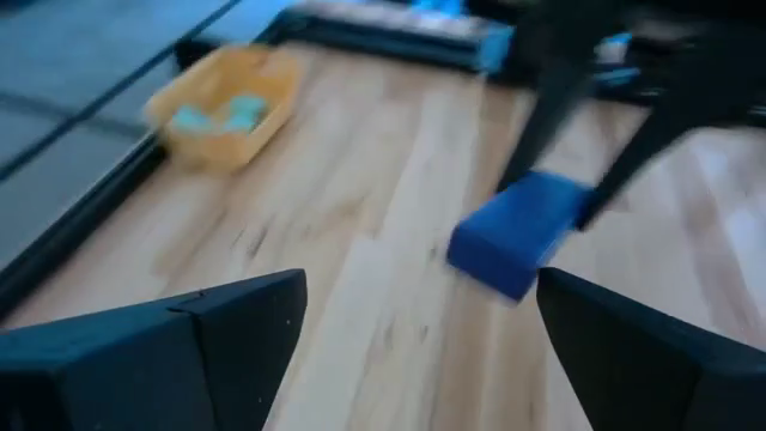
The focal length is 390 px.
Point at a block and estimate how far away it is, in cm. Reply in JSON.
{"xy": [509, 235], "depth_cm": 11.7}
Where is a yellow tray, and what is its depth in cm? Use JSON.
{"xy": [254, 71], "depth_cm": 46.7}
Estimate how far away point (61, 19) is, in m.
2.333
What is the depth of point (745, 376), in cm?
5.2
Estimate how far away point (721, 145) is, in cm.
47.7
